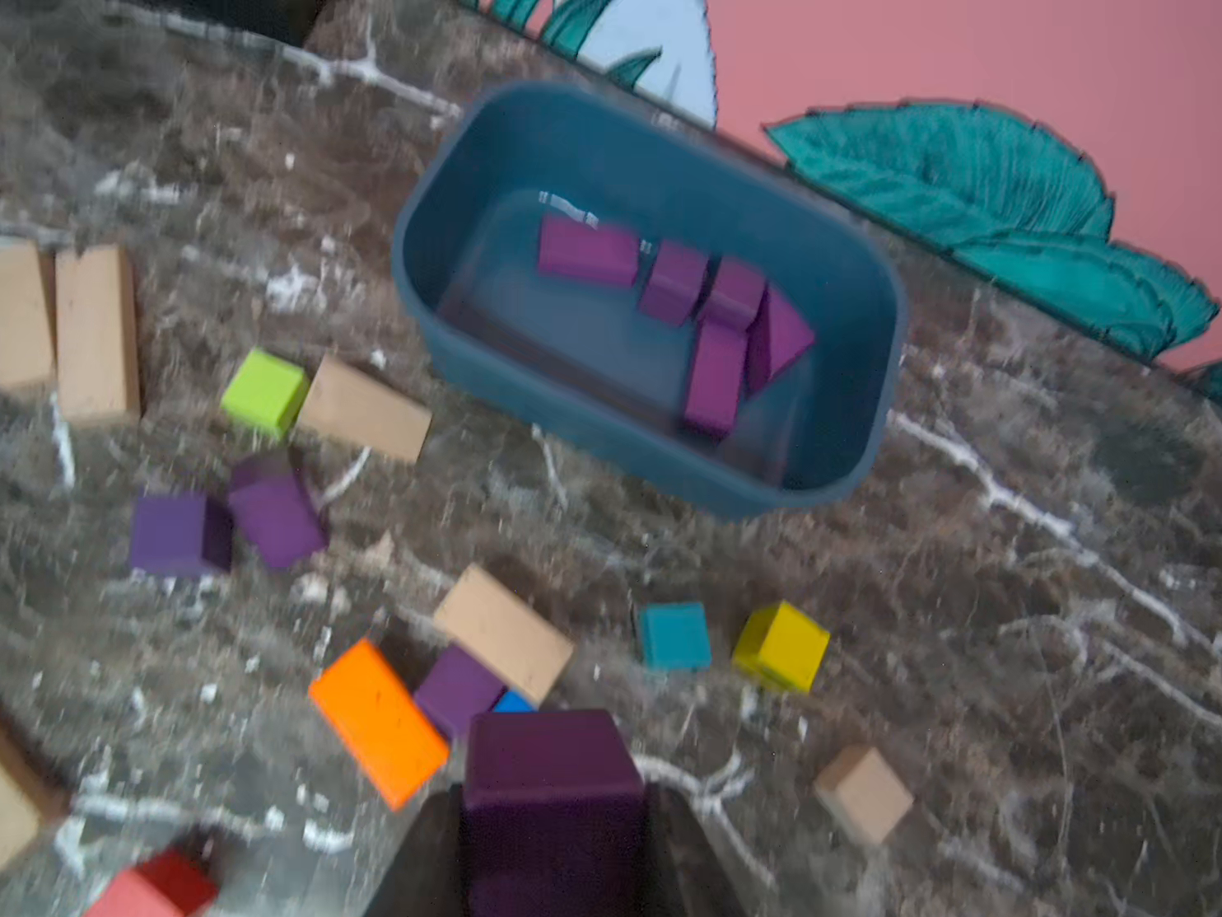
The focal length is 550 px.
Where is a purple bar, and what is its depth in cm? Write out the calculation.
Location: (581, 252)
Edge pixels: (540, 241), (638, 259)
Size in the image = √((638 − 540)² + (259 − 241)²) = 100 px
True size ≈ 5.9 cm
Depth = focal length × true size ÷ size in the image = 550 × 5.9 ÷ 100 = 32.5 cm
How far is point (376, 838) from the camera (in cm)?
24.4
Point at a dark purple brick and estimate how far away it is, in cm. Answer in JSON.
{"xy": [181, 533], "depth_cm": 23.8}
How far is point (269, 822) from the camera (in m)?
0.239
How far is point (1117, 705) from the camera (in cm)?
31.4
